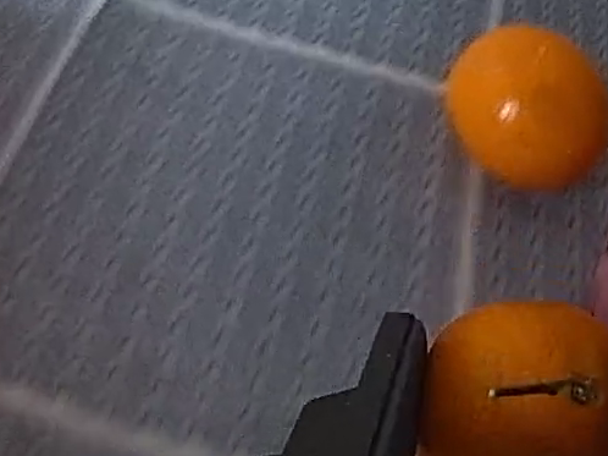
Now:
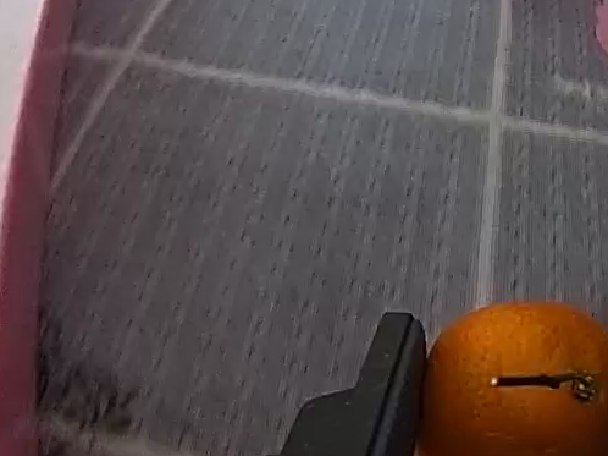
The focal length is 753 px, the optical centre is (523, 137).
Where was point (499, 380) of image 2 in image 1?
moved
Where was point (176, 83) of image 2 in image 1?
out of view
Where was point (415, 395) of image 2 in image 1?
on the gripper
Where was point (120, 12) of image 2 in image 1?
out of view
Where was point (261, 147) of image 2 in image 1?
out of view
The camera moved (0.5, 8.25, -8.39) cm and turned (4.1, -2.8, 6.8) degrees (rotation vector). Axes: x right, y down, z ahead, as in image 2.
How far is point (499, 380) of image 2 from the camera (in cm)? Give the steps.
In image 1: it moved, so can't triangulate
Estimated depth ≈ 10.7 cm
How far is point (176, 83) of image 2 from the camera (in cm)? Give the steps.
In image 1: out of view, so can't triangulate
Estimated depth ≈ 18.7 cm
